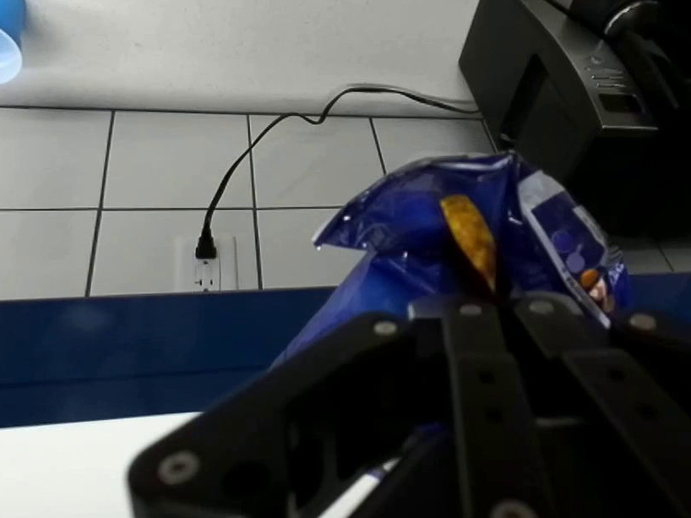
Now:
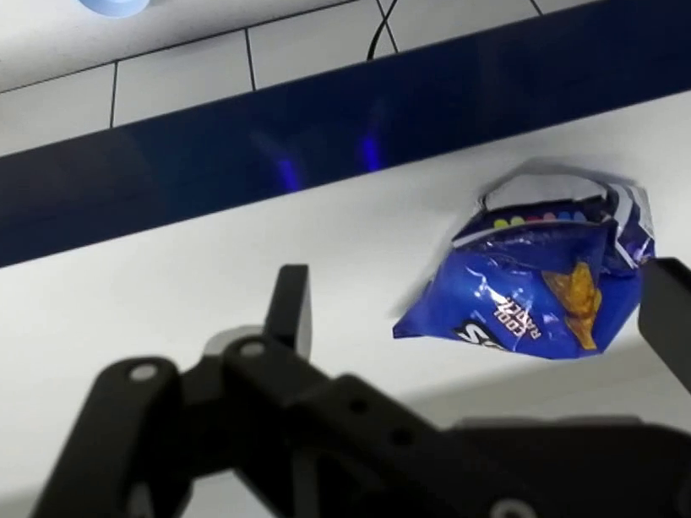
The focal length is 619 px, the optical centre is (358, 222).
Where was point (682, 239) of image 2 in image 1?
hidden
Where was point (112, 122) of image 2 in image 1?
out of view
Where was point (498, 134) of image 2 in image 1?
hidden
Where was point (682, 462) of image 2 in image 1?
on the gripper
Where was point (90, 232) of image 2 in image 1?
out of view
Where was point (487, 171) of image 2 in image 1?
hidden
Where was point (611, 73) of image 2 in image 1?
hidden
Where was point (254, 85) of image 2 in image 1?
[106, 173]
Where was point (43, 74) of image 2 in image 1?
out of view
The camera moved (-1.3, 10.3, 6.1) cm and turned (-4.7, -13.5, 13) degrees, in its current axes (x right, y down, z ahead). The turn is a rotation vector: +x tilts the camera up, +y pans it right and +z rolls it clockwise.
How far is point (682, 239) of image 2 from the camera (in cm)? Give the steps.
Same point in image 1: hidden, so can't triangulate
Depth ≈ 34.1 cm
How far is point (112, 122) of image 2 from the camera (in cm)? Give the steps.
Same point in image 1: out of view, so can't triangulate
Depth ≈ 84.4 cm
